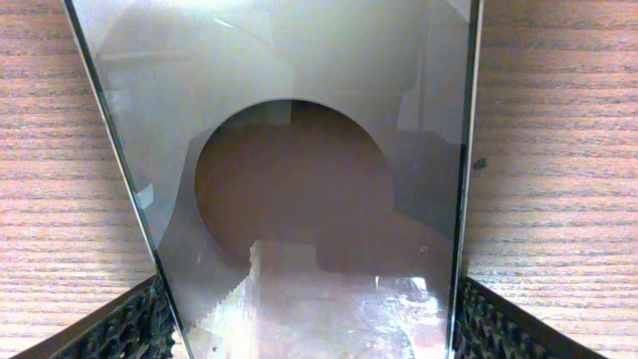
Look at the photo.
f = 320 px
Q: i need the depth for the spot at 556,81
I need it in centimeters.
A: Looks like 7.2 centimeters.
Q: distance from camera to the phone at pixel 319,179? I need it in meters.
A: I'd estimate 0.081 meters.
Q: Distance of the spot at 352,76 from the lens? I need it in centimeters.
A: The camera is 7.2 centimeters from the spot at 352,76.
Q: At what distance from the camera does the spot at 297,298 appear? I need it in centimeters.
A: The depth is 9.6 centimeters.
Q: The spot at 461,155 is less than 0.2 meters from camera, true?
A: yes
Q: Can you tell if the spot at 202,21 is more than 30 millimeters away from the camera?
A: yes
